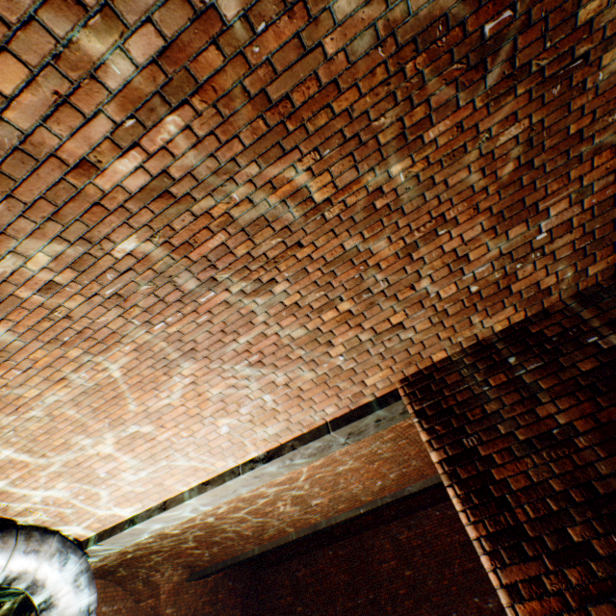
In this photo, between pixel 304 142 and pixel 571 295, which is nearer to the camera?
pixel 304 142

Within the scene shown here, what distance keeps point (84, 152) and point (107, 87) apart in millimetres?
319

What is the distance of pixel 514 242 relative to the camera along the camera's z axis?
7.93 ft

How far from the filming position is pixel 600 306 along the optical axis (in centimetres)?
265

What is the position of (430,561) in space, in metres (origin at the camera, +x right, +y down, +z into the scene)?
(3.95, 8.16, 9.91)

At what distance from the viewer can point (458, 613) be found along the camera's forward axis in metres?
9.02

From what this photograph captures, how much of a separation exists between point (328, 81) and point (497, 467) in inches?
114

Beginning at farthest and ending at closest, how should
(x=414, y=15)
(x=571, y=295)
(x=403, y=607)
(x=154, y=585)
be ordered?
(x=403, y=607), (x=154, y=585), (x=571, y=295), (x=414, y=15)

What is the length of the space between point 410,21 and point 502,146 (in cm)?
98

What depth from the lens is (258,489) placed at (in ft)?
18.5

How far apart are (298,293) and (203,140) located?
122cm

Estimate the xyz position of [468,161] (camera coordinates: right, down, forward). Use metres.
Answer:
(1.02, -0.93, 1.95)

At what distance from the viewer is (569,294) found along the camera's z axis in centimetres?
280

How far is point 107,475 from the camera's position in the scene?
11.7 ft

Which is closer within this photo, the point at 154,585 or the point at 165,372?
the point at 165,372

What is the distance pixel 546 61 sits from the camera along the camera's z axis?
165cm

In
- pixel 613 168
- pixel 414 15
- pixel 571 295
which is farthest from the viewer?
pixel 571 295

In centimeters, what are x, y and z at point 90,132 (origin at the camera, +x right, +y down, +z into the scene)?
(-96, -78, 136)

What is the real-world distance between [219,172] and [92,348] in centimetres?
170

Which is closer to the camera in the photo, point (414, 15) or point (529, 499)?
point (414, 15)

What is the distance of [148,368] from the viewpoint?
2625 mm

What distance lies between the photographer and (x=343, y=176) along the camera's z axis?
6.03ft

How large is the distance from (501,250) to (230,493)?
4138mm
